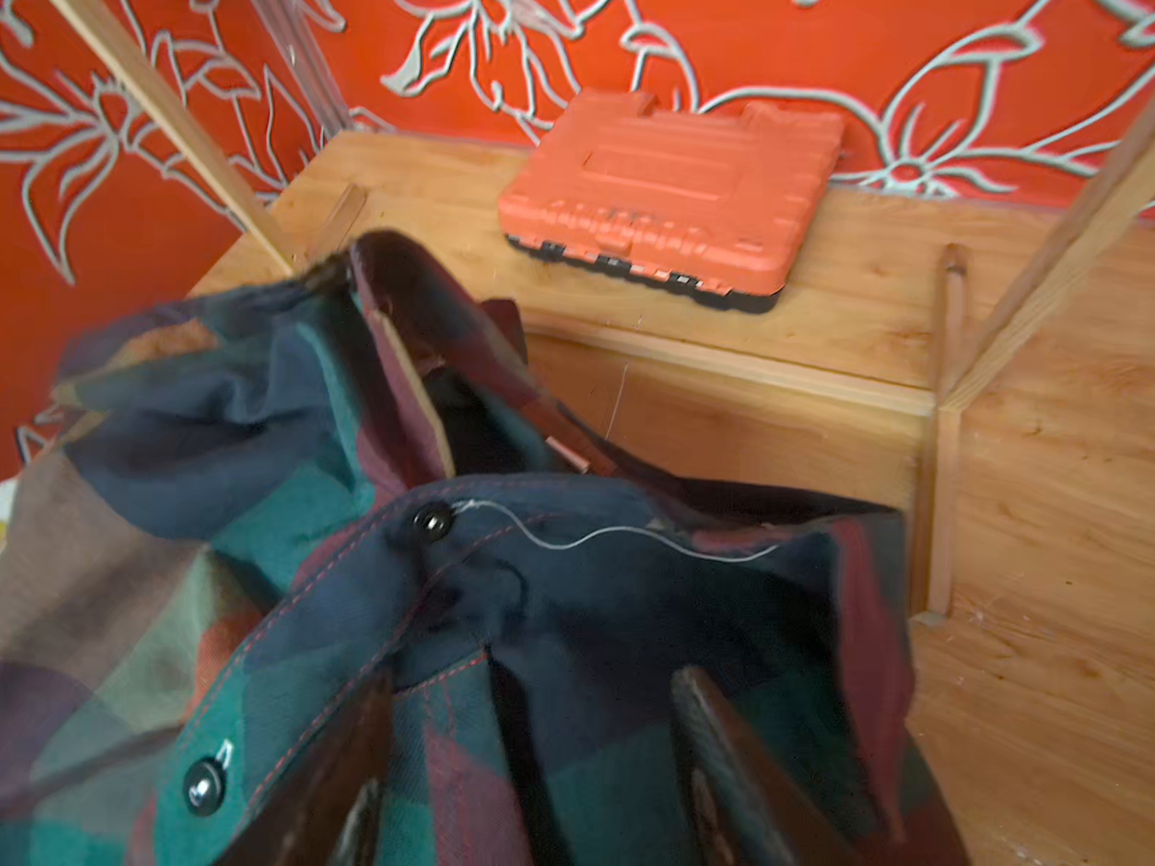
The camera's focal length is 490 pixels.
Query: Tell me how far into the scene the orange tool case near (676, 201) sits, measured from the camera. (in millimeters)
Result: 417
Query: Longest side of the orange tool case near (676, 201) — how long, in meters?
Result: 0.261
